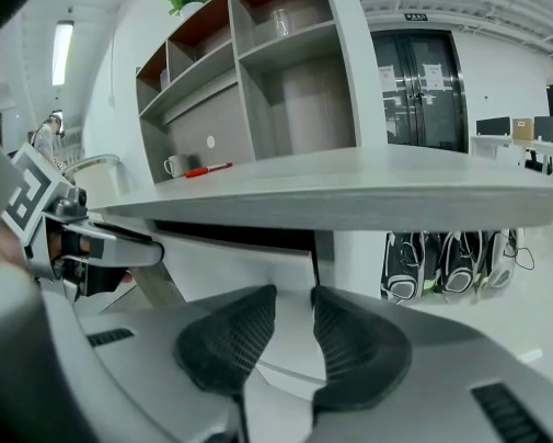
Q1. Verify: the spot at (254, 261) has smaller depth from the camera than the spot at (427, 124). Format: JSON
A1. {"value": true}

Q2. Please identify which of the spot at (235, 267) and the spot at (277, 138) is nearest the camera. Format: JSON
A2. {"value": "spot at (235, 267)"}

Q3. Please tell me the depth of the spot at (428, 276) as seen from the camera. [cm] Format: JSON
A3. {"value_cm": 54.1}

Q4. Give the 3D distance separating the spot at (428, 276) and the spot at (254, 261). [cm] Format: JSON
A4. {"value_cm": 83.5}

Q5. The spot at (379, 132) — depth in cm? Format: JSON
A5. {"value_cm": 34.5}

